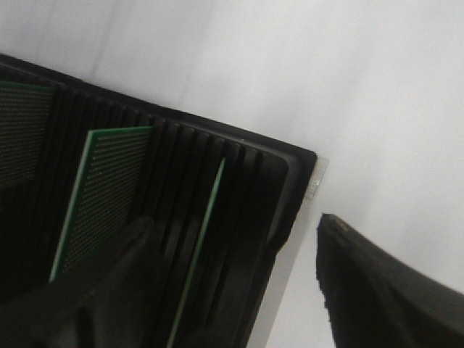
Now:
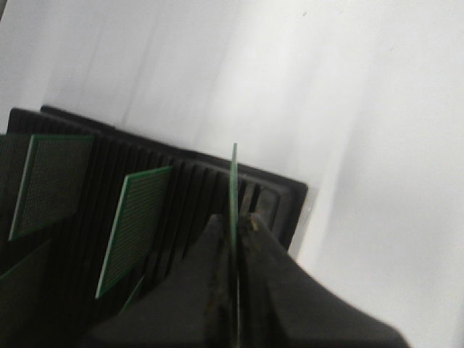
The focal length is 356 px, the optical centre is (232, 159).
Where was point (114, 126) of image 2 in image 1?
[80, 79]
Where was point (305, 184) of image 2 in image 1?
[313, 153]
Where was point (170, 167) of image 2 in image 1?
[149, 126]
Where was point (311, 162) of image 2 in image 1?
[321, 128]
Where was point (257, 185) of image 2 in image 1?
[258, 152]
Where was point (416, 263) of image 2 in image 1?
[444, 248]
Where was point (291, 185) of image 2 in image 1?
[297, 154]
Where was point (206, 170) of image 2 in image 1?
[195, 132]
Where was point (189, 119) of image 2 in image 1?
[174, 73]
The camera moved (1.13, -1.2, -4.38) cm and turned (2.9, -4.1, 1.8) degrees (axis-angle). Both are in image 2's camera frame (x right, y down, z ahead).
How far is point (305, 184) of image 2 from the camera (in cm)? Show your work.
Same point in image 1: (313, 153)
Lens distortion: small
Without the rotation = (313, 153) rotated by (-2.9, 4.1, -1.8) degrees = (340, 168)
Disparity in x = 340 − 305 = 35 px
Pixels from centre = 340 − 232 = 108 px
Depth = (focal length × move right − pixels from centre × move ahead) / disparity = (356 × 1.13 − 108 × (-4.38)) / 35 = (402.28 − (-473.04)) / 35 = 875.32 / 35 = 25.0 cm
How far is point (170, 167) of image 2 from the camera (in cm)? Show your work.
Same point in image 1: (149, 126)
Lens distortion: small
Without the rotation = (149, 126) rotated by (-2.9, 4.1, -1.8) degrees = (175, 147)
Disparity in y = 147 − 167 = -20 px
Pixels from centre = 147 − 159 = -12 px
Depth = (focal length × move down − pixels from centre × move ahead) / disparity = (356 × (-1.2) − (-12) × (-4.38)) / (-20) = (-427.2 − 52.56) / (-20) = -479.76 / (-20) = 24.0 cm
